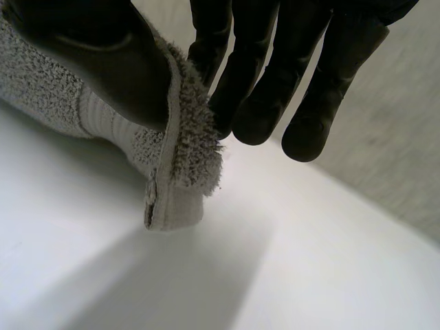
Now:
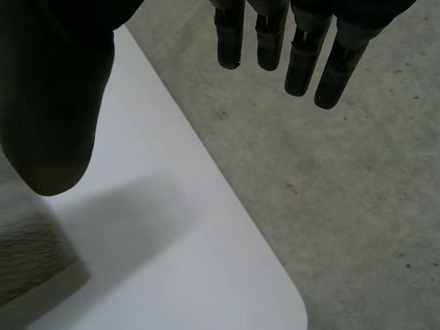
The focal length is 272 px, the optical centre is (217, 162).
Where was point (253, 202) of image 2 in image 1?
[343, 172]
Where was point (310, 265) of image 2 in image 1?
[431, 208]
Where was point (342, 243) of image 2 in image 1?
out of view
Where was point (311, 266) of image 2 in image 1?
[432, 209]
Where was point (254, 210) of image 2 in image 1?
[347, 179]
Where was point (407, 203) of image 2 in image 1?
out of view
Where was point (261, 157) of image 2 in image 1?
[332, 126]
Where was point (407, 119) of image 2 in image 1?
out of view
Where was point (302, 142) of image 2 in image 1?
[367, 94]
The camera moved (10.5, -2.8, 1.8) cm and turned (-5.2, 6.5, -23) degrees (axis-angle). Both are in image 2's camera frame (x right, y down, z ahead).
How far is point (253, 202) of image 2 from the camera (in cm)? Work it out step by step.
In image 1: (343, 172)
Lens distortion: small
Without the rotation = (343, 172) rotated by (5.2, -6.5, 23) degrees = (299, 188)
Parallax in x = 299 - 253 = 46 px
Pixels from centre = 299 - 217 = 82 px
Depth = (focal length * move right - pixels from centre * move ahead) / parallax = (272 * 10.5 - 82 * 1.8) / 46 = (2856 - 147.6) / 46 = 2708.4 / 46 = 58.9 cm
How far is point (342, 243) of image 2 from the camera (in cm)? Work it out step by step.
In image 1: out of view, so can't triangulate
Depth ~ 52.1 cm
